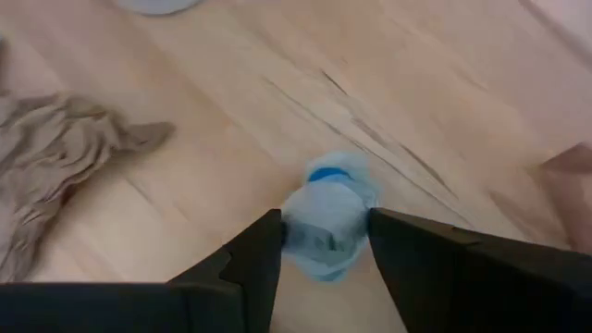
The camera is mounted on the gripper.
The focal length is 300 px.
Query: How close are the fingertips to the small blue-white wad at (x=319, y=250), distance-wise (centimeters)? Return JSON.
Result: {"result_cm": 1.1}
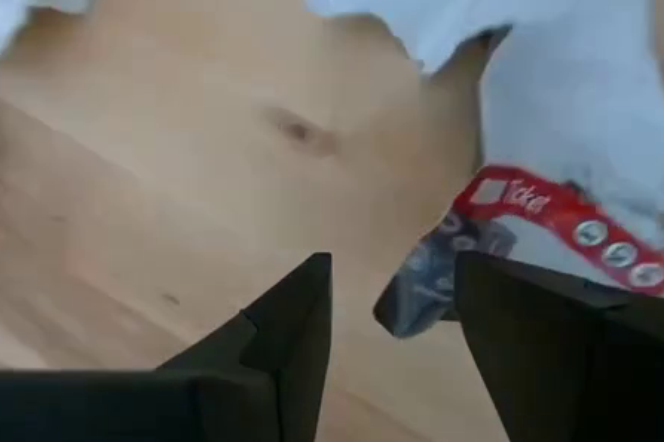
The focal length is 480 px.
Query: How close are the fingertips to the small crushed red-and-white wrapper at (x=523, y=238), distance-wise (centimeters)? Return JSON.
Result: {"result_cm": 4.7}
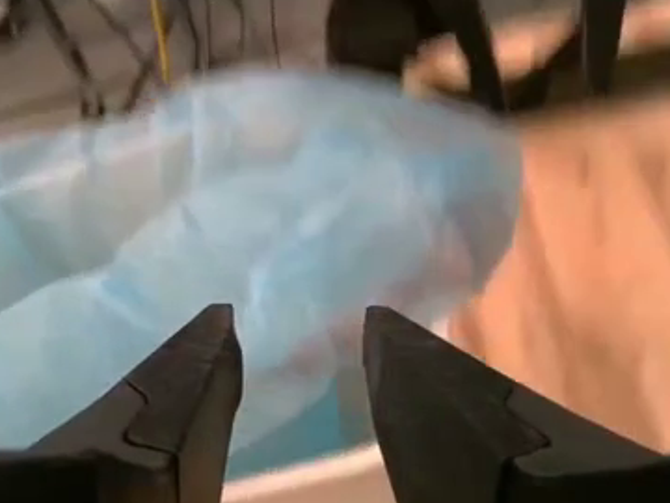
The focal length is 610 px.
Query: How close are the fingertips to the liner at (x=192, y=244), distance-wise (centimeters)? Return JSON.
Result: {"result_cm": 7.3}
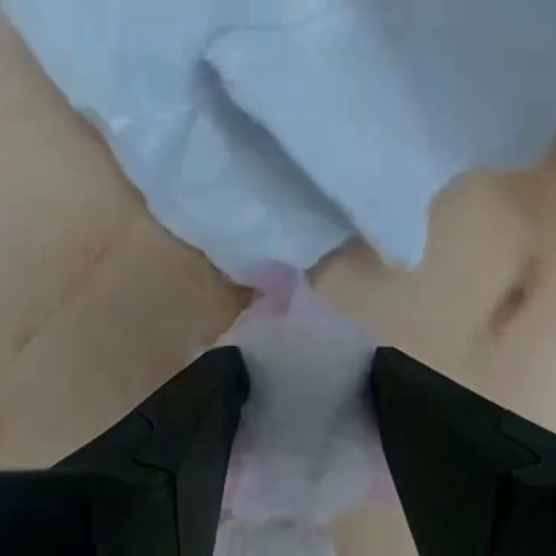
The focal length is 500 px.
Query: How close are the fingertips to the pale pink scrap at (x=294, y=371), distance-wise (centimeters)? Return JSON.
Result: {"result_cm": 0.3}
